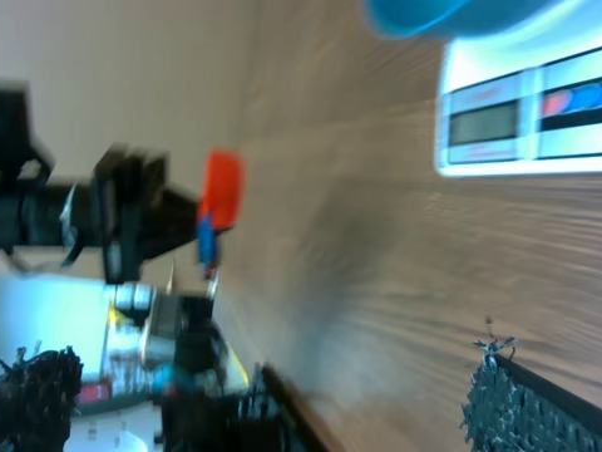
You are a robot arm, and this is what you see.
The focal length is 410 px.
1. 100 millimeters: is pixel 479,64 farther than that from the camera? (yes/no)
Yes
2. what depth is pixel 571,432 at
Tell me briefly.
69 millimeters or so.
3. From the camera's point of view, which is nearer: pixel 533,332 or pixel 153,216? Tell me briefly.
Pixel 533,332, I think.
4. What's the range from the camera to pixel 157,234? Tell me briefly.
308 millimeters from the camera.
5. For the log: distance between pixel 157,234 and pixel 533,332? Tell me briefly.
Close to 263 millimeters.
6. In this picture, how far from the camera is pixel 413,427? Tell me briefly.
Approximately 327 millimeters.
7. Compute the depth of pixel 18,394 in camera coordinates. Tell me briefly.
That's 71 millimeters.
